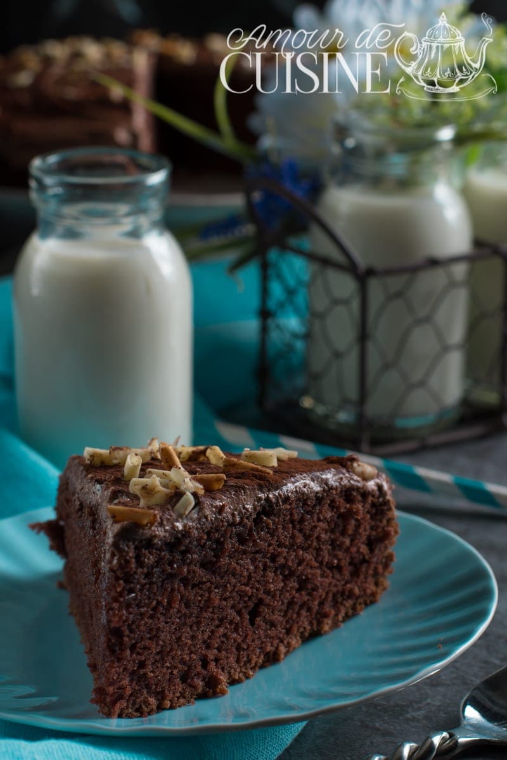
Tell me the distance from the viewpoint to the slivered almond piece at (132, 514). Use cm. 38.6 centimetres.
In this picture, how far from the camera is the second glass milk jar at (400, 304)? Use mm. 548 millimetres.
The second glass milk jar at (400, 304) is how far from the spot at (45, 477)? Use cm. 14.5 centimetres.
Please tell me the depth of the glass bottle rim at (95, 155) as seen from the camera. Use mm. 531 millimetres.
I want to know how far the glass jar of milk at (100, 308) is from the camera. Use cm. 50.0 centimetres.
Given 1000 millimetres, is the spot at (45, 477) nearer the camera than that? Yep.
